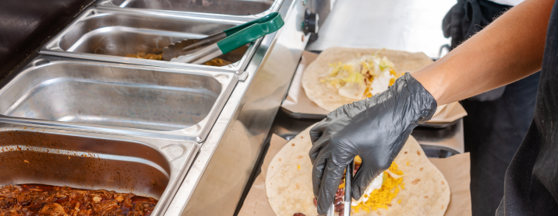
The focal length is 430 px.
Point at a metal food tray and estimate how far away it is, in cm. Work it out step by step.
Location: (141, 38)
Edge pixels: (41, 47), (259, 41)
Apparent size = √((259 - 41)² + (47 - 41)²) = 218 px
Actual size ≈ 35.7 cm
Distance = focal length × actual size / apparent size = 430 × 35.7 / 218 = 70.4 cm
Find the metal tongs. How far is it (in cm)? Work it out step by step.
Location: (222, 40)
Edge pixels: (164, 59), (283, 22)
Apparent size = √((283 - 164)² + (59 - 22)²) = 125 px
Actual size ≈ 18.0 cm
Distance = focal length × actual size / apparent size = 430 × 18.0 / 125 = 61.9 cm
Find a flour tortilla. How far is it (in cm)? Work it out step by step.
Location: (343, 57)
Edge pixels: (302, 85), (424, 54)
Apparent size = √((424 - 302)² + (85 - 54)²) = 126 px
Actual size ≈ 23.5 cm
Distance = focal length × actual size / apparent size = 430 × 23.5 / 126 = 80.2 cm
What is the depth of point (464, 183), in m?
0.584
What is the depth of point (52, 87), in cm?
61.4
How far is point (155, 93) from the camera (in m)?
0.616
